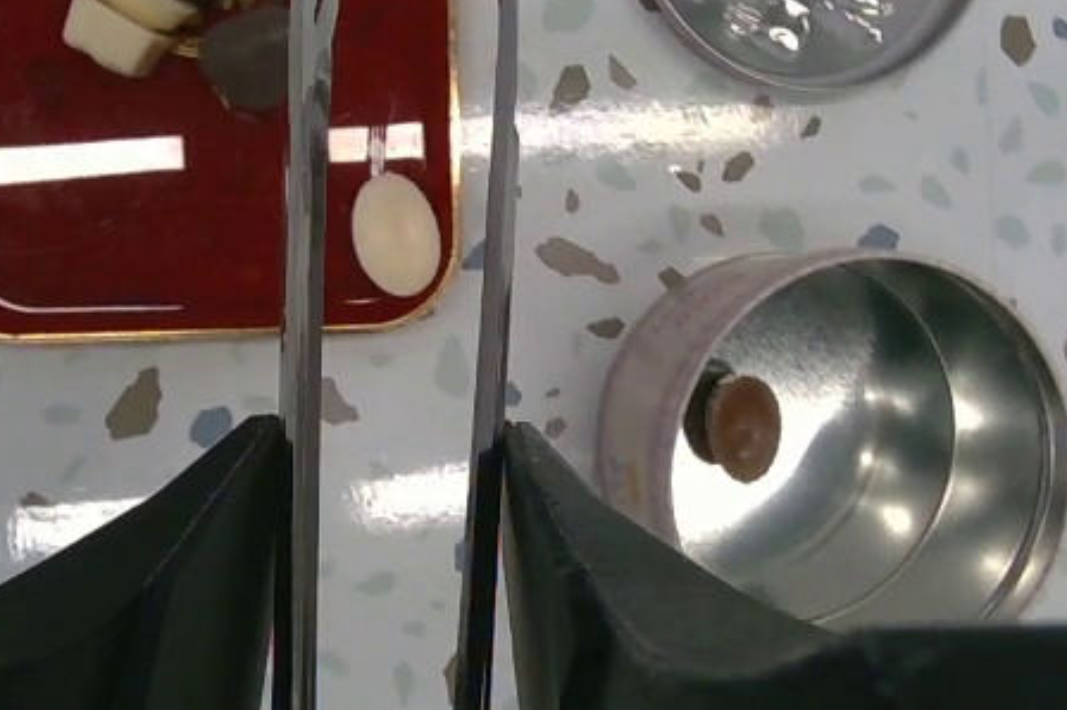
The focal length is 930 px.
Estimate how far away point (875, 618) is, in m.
0.330
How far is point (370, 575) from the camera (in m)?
0.320
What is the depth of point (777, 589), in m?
0.336
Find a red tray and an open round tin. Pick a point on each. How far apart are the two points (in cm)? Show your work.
Red tray: pixel (94, 218), depth ≈ 30.3 cm
Open round tin: pixel (949, 527), depth ≈ 32.9 cm
Difference in the image plane ≈ 31.5 cm
Depth difference = 32.9 − 30.3 = 2.6 cm
Total distance = √(difference in the image plane² + depth difference²) = √(31.5² + 2.6²) = 31.6 cm
